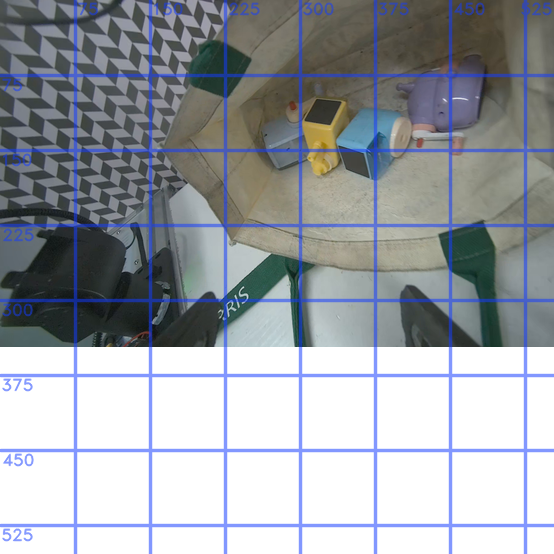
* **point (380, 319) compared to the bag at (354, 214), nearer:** point (380, 319)
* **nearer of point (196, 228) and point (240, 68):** point (240, 68)
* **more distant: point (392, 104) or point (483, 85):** point (392, 104)
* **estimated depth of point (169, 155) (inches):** 7.7
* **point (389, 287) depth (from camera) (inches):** 7.3
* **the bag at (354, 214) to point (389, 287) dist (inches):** 3.0
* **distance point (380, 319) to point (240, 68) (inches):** 9.0
